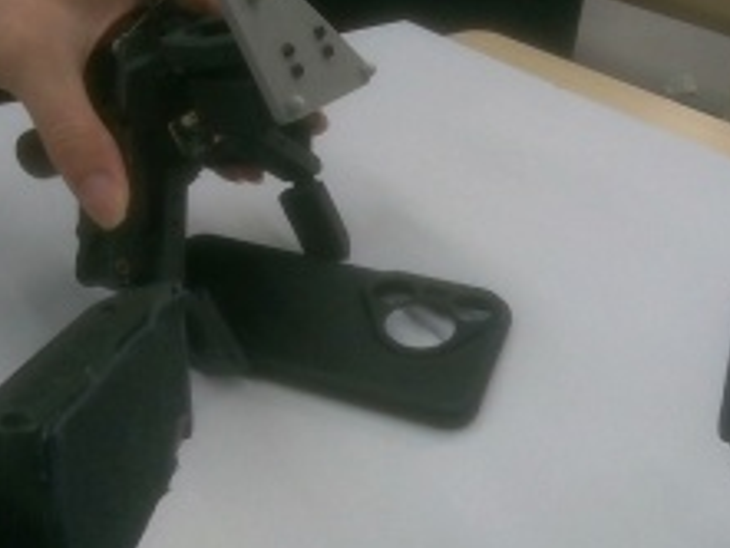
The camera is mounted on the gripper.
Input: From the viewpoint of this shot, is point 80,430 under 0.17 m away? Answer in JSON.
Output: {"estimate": true}
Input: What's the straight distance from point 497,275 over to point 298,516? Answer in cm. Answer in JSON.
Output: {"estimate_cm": 15.9}
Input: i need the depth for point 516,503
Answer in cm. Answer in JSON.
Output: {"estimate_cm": 23.8}
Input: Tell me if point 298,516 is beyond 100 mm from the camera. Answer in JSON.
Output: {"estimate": true}
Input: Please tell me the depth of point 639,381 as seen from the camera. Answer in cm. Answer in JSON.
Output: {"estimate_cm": 28.4}
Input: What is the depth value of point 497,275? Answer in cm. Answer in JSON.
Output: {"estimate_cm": 34.5}
